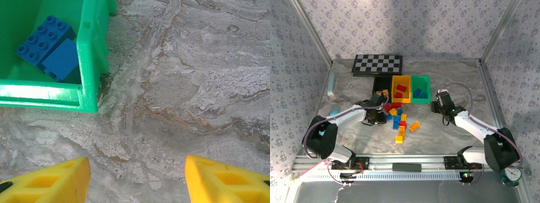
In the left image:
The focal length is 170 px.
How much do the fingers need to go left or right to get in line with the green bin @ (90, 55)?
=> 3.5 centimetres to the left
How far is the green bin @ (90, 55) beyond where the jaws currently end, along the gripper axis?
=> about 6.0 centimetres
